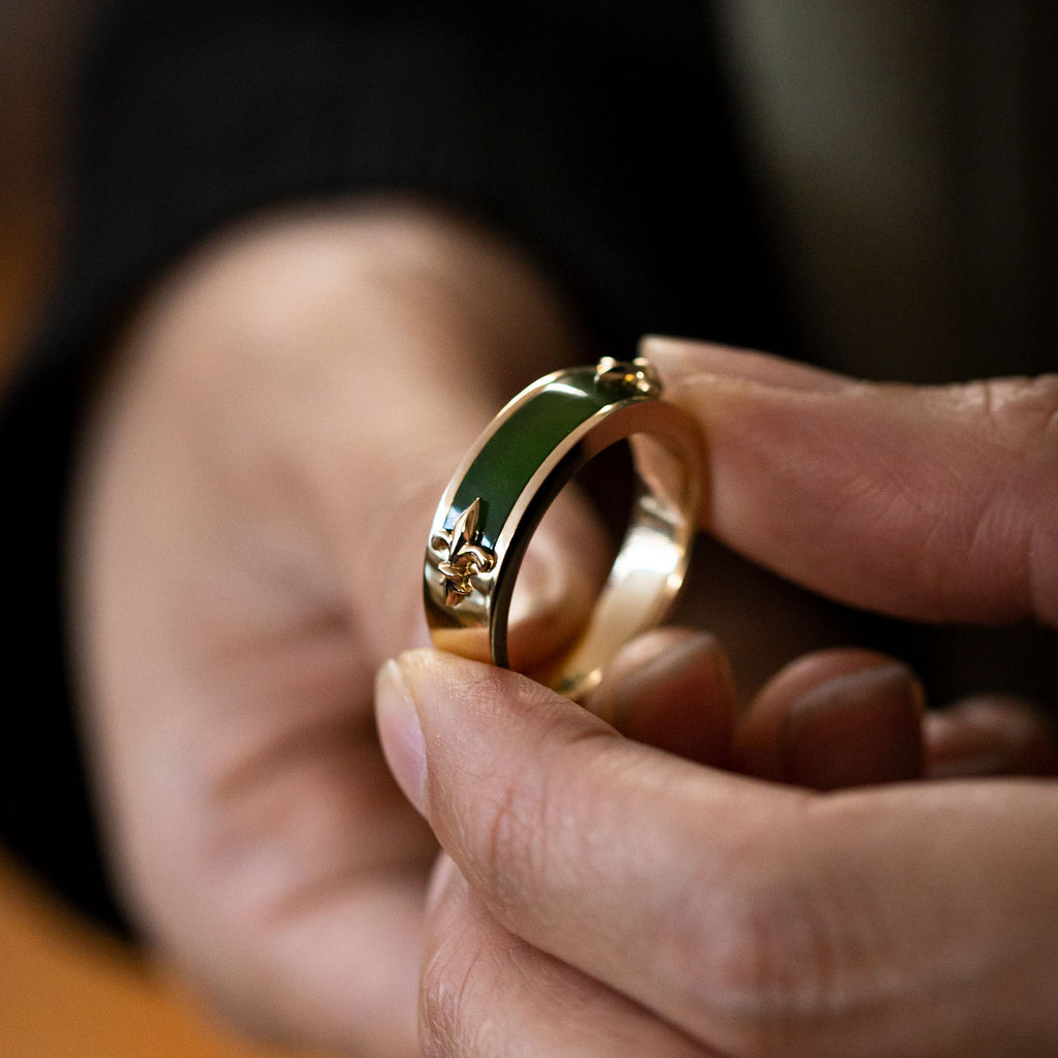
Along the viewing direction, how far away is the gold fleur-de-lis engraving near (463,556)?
9.8 centimeters
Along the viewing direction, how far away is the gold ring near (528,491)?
9.7 centimeters
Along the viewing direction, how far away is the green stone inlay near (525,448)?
9.8 centimeters
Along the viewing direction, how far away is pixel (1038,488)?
10.5 centimeters
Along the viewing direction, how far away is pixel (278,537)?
14.6 centimeters
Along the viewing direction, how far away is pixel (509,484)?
9.7 centimeters
